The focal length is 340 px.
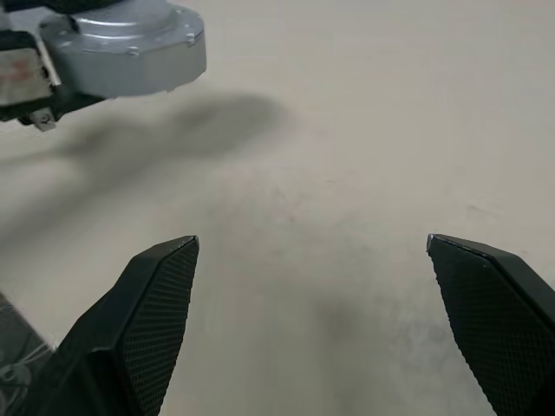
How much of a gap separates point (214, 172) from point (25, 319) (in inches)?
5.32

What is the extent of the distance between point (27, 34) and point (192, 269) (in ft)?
0.460

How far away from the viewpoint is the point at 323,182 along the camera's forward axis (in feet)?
0.718

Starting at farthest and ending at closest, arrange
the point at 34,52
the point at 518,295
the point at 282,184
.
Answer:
the point at 282,184 → the point at 34,52 → the point at 518,295

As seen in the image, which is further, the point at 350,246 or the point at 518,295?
the point at 350,246

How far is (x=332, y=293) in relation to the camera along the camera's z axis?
0.165 m

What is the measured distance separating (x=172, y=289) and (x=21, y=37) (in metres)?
0.147

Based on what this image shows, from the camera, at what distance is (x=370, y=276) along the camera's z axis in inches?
6.66

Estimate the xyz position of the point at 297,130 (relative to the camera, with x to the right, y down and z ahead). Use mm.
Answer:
(19, -58, 257)

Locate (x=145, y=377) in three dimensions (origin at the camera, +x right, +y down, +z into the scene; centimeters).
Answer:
(-2.4, 3.2, 6.4)

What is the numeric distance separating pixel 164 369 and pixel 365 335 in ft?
0.335

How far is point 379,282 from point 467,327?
0.283ft

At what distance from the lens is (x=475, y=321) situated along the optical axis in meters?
0.078

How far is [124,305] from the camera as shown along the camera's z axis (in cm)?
6.3

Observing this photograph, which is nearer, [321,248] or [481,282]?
[481,282]

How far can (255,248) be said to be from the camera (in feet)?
0.620

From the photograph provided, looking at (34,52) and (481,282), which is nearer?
(481,282)

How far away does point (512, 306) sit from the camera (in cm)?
6.6

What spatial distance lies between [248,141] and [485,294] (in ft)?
0.662

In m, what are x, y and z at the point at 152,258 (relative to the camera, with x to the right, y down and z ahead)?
(-0.027, 0.012, 0.077)

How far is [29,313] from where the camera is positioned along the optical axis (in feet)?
0.587

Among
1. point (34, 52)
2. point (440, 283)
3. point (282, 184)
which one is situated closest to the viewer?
point (440, 283)

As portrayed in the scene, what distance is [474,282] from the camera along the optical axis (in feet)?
0.258
